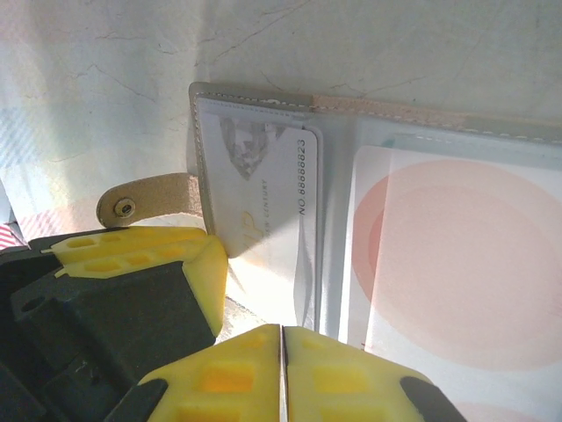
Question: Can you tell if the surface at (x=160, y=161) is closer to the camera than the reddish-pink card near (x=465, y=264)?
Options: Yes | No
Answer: No

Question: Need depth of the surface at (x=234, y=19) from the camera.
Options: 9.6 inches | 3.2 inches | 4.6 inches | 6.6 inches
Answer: 4.6 inches

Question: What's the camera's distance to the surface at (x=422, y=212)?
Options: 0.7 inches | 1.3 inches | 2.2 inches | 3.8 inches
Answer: 3.8 inches

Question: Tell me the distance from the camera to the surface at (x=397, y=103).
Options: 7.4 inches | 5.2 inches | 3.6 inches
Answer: 3.6 inches

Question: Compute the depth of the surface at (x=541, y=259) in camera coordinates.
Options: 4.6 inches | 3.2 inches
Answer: 3.2 inches

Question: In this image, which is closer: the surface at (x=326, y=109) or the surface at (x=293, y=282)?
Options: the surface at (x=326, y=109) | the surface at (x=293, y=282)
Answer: the surface at (x=326, y=109)

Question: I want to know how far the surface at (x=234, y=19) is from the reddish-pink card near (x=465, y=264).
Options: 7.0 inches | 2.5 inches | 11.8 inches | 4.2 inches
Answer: 4.2 inches

